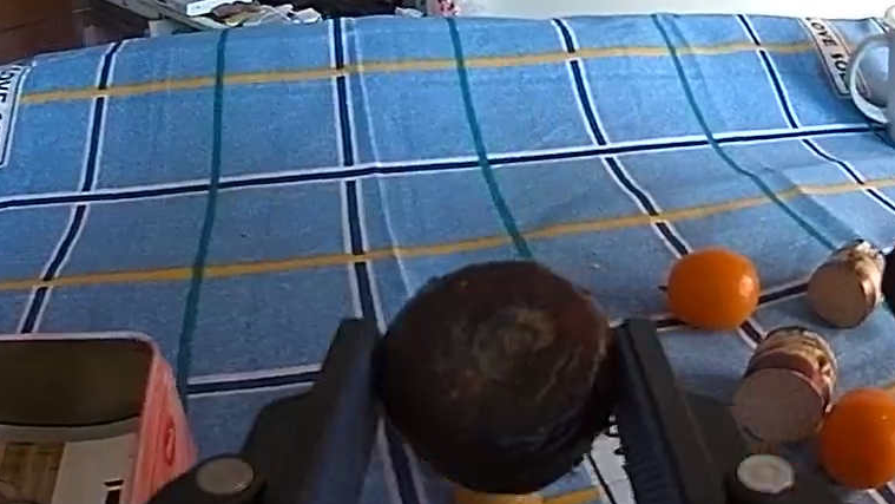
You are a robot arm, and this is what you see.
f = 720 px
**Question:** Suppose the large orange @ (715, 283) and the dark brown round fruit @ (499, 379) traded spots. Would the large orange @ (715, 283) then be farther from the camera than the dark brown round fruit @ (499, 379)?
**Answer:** no

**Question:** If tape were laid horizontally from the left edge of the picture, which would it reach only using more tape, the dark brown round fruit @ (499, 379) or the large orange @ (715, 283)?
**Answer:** the large orange

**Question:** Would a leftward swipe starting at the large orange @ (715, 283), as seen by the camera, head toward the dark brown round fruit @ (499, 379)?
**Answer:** yes

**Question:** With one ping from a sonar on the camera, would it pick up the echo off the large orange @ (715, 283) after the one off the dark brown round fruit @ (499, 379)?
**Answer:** yes

